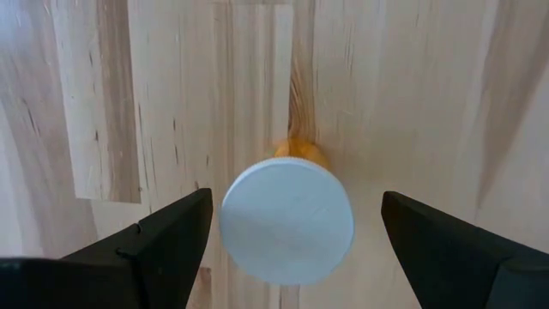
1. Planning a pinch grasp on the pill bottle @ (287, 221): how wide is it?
45 millimeters.
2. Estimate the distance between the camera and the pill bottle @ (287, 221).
91 millimeters.
